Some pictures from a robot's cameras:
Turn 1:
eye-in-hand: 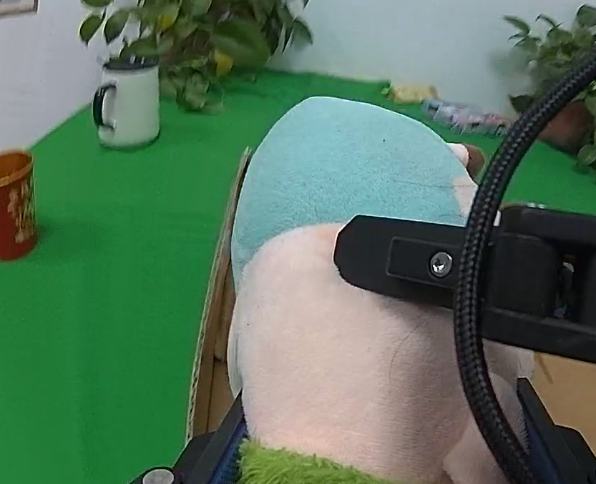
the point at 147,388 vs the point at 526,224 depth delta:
8.0 in.
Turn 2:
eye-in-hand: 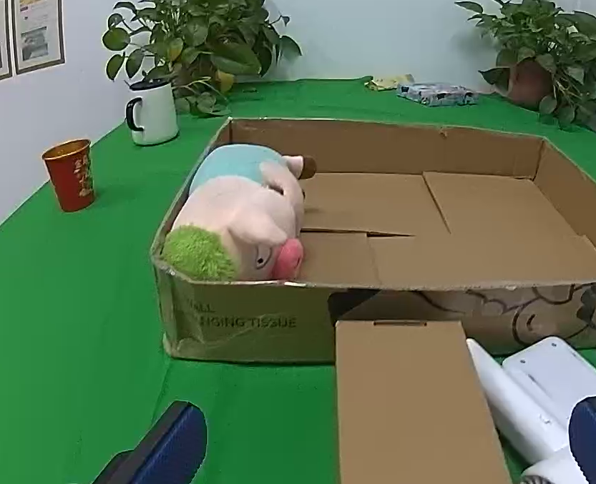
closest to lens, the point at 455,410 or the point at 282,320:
The point at 455,410.
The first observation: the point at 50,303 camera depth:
12.8 in.
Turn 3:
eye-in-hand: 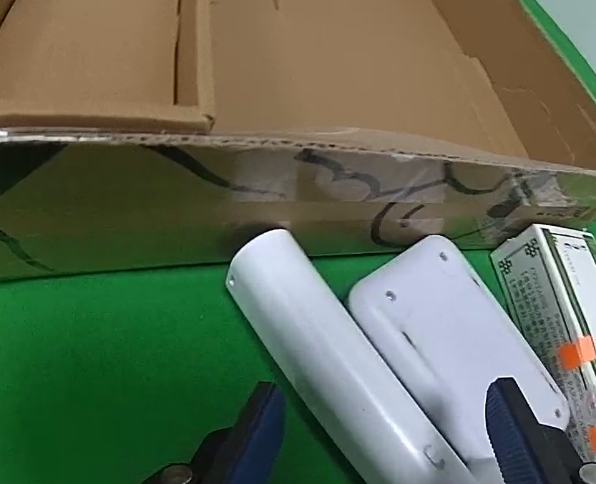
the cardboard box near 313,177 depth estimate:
5.2 in.
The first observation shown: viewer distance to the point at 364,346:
4.0 in.
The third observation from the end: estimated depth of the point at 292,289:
4.5 in.
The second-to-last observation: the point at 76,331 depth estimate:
14.4 in.
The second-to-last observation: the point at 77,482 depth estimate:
9.3 in.
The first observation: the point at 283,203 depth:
5.2 in.
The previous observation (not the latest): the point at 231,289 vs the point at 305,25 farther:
The point at 305,25.
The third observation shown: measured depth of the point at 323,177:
5.2 in.
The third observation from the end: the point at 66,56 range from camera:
40.8 in.
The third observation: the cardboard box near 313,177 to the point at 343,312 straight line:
1.8 in.
